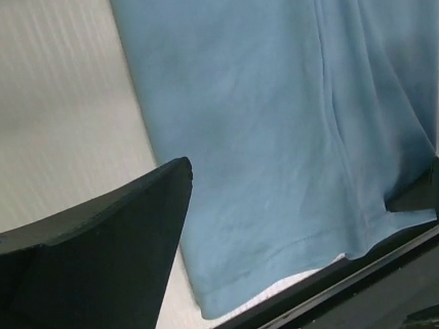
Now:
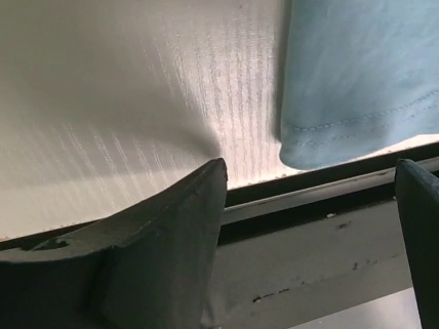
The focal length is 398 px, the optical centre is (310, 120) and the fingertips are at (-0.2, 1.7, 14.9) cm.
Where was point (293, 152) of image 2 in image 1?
[204, 309]
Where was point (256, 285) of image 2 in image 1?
out of view
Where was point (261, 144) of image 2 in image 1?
[181, 312]
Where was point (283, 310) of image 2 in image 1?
out of view
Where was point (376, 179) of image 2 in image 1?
[281, 321]
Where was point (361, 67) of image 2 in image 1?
[227, 250]
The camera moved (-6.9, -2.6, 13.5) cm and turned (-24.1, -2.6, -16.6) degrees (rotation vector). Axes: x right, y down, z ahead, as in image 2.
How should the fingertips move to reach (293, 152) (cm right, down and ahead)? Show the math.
In image 1: (204, 309)
Lens distortion: small
Corrected for the turn = (204, 309) rotated by (24.1, 2.6, 16.6) degrees = (209, 99)
Disparity in x = 209 − 293 = -84 px
Pixels from centre = 209 − 310 = -101 px
Depth = (focal length × move right − pixels from centre × move ahead) / disparity = (398 × (-6.9) − (-101) × 13.5) / (-84) = (-2746.2 − (-1363.5)) / (-84) = -1382.7 / (-84) = 16.5 cm
Right of the camera = (x − centre x) × depth / focal length = (293 − 310) × 16.5 / 398 = -0.7 cm
Down from the camera = (y − centre y) × depth / focal length = (152 − 120) × 16.5 / 398 = 1.3 cm
Offset = (right, down, depth) − fingertips = (-0.7, 1.3, 16.5) − (-0.2, 1.7, 14.9) = (-0.5, -0.4, 1.6) cm
Between the fingers? maybe
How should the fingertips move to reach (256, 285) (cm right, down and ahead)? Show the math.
In image 1: out of view, so can't triangulate
Depth ≈ 23.6 cm
Right of the camera = (x − centre x) × depth / focal length = (256 − 310) × 23.6 / 398 = -3.2 cm
Down from the camera = (y − centre y) × depth / focal length = (285 − 120) × 23.6 / 398 = 9.8 cm
Offset = (right, down, depth) − fingertips = (-3.2, 9.8, 23.6) − (-0.2, 1.7, 14.9) = (-3.0, 8.1, 8.7) cm
Between the fingers? no
